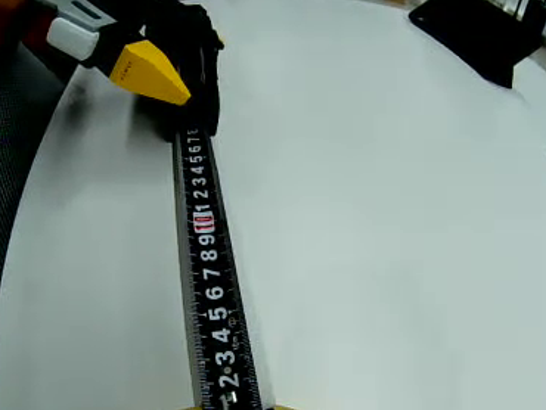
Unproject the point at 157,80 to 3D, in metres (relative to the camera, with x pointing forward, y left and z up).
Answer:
(0.173, 0.068, 0.079)

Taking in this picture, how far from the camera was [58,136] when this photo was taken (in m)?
0.220

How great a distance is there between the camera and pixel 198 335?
115 millimetres

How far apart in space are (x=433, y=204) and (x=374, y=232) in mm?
59

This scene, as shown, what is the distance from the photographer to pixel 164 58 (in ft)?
0.571

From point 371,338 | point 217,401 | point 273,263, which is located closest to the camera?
point 217,401

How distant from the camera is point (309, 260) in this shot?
16.4cm

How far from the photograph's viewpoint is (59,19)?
0.465ft

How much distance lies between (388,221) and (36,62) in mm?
386

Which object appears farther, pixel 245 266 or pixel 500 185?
pixel 500 185

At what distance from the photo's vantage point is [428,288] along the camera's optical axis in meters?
0.160

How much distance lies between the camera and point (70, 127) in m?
0.227

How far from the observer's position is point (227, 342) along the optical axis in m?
0.113

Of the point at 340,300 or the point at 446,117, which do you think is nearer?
the point at 340,300

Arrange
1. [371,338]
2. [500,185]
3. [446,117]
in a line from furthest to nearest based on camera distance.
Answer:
[446,117]
[500,185]
[371,338]

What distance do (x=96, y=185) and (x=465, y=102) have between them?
383 mm

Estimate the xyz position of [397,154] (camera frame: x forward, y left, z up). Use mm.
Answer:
(225, -96, 41)

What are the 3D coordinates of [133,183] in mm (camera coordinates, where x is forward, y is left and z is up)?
(189, 90, 16)

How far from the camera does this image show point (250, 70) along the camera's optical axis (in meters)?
0.283

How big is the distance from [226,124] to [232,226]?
92 mm

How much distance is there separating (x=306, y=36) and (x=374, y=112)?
16.8 cm

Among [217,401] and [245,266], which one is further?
[245,266]

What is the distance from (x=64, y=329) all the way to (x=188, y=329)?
0.232ft
